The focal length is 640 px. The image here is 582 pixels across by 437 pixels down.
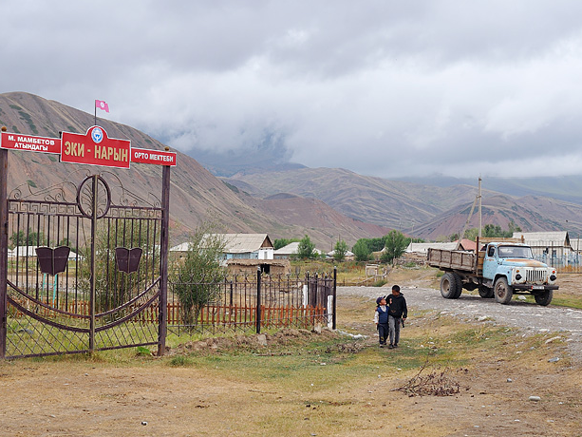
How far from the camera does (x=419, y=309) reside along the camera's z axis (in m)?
25.9

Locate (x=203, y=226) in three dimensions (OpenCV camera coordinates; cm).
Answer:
(-280, 26, 2048)

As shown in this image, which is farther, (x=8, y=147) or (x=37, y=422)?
(x=8, y=147)

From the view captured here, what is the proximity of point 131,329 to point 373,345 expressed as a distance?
256 inches

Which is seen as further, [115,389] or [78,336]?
[78,336]

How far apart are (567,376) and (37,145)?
1088cm

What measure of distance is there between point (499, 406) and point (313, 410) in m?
2.80

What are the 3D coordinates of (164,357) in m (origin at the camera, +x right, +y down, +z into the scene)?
(-2.68, 2.96, 13.62)

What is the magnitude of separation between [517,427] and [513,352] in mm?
7102

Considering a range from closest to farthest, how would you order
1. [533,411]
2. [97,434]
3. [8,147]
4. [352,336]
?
[97,434] < [533,411] < [8,147] < [352,336]

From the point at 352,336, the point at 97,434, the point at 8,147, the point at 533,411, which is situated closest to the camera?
the point at 97,434

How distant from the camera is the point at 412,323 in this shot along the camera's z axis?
22811 millimetres

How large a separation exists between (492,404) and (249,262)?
48.0 m

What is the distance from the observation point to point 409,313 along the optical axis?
25.8 metres

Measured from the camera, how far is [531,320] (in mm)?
19205

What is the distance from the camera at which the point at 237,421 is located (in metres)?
8.46

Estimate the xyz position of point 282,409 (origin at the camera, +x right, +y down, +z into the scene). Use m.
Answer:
(-0.12, 2.77, 9.24)

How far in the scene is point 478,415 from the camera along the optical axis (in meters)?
8.71

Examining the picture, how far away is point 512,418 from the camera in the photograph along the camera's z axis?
8.50m

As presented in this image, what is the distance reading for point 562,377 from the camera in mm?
11537

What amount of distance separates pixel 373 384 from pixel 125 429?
5265 mm

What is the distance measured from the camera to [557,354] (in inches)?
523

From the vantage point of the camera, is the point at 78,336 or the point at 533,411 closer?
the point at 533,411
